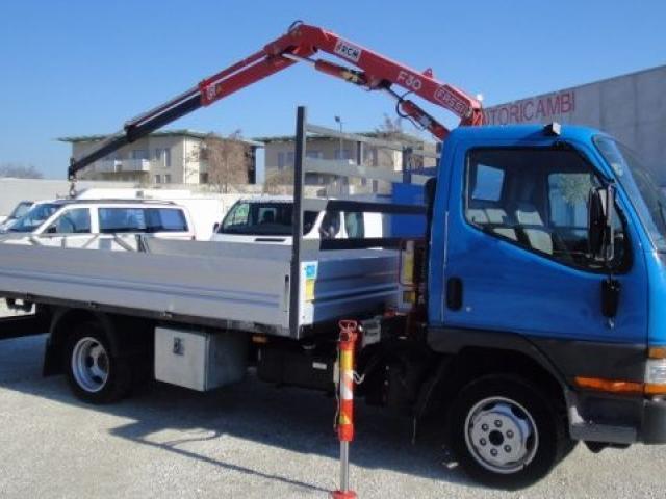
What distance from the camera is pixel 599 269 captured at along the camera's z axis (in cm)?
466

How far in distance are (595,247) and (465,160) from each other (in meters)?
1.10

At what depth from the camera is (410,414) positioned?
553 cm

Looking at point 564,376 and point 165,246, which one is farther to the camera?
point 165,246

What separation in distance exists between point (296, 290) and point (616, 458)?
9.12ft

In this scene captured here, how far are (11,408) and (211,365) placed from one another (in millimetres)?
2268

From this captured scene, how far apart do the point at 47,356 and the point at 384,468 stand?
3.82 meters

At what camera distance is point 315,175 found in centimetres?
589

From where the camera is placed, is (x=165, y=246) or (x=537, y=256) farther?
(x=165, y=246)

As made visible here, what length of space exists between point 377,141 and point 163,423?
123 inches

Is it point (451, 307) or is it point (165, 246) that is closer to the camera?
point (451, 307)

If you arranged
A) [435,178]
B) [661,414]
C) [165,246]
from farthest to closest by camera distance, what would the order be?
[165,246] > [435,178] > [661,414]

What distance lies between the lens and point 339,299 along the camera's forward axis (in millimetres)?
5902

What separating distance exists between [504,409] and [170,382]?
9.54ft

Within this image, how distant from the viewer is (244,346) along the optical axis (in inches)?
256

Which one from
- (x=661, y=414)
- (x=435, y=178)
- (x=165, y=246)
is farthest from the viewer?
(x=165, y=246)

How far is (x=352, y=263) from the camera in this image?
19.8 ft

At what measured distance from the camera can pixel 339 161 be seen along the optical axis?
6.05m

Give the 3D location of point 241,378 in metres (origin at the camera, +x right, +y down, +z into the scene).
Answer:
(-0.80, 1.13, 6.59)

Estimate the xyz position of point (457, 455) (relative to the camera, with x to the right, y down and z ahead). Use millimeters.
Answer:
(870, 1445, 5277)

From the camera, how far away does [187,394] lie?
7781 mm

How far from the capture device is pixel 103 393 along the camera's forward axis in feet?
23.7

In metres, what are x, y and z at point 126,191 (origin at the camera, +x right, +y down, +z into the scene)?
(-6.04, -1.69, 22.06)
